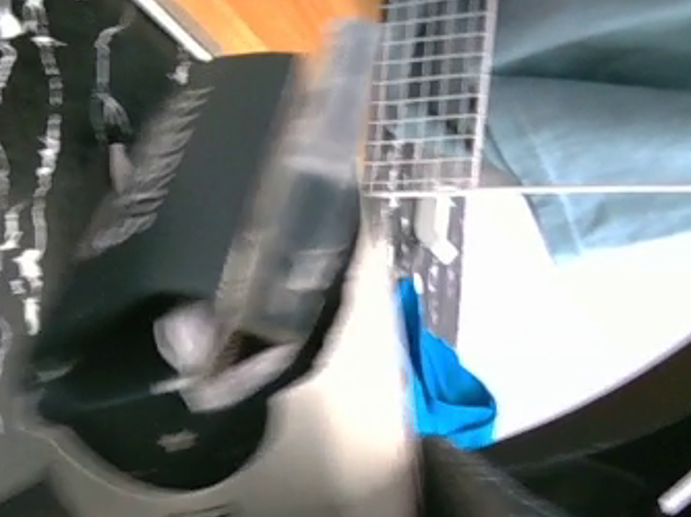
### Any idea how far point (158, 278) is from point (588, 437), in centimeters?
12.7 cm.

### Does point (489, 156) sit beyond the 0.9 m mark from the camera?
No.

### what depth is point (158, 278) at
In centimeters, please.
7.4 cm.

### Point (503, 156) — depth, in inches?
21.5 in.

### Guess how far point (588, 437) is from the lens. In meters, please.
0.174 m.

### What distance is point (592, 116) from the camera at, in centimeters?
53.4 cm.

